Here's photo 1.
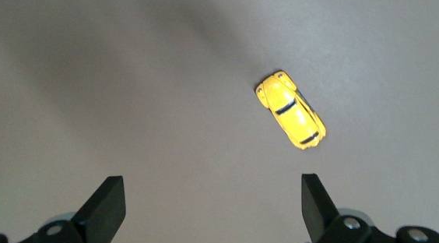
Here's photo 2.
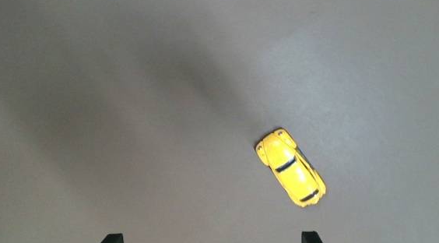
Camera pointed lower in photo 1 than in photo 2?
yes
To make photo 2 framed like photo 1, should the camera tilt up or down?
down
